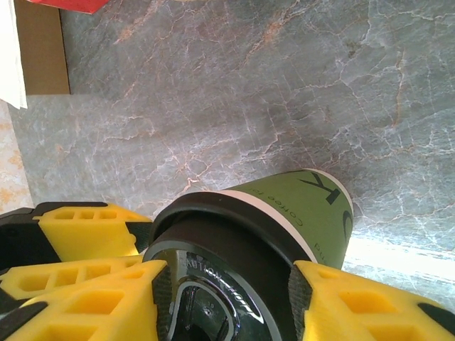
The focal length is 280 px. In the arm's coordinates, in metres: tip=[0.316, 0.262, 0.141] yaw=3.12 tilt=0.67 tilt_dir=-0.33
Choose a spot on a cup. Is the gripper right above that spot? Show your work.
Cup: at (306, 206)
Spot straight below the gripper: (241, 264)
Offset right in the image: about 0.003 m
Offset up in the image: about 0.005 m
Image right, in the arm's axes = (cos(yaw), sin(yaw)) = (cos(3.12), sin(3.12)) = (-1.000, 0.022)
Image up, in the arm's axes = (-sin(yaw), cos(yaw)) = (-0.022, -1.000)
Move = offset right * image right + offset up * image up = 0.003 * (-1.000, 0.022) + 0.005 * (-0.022, -1.000) = (-0.003, -0.005) m
Target = tip + move = (0.316, 0.262) + (-0.003, -0.005) = (0.313, 0.257) m
Distance to move = sqrt((-0.003)^2 + (-0.005)^2) = 0.006 m
Lined up (within 0.02 m)? 0.006 < 0.02, so yes
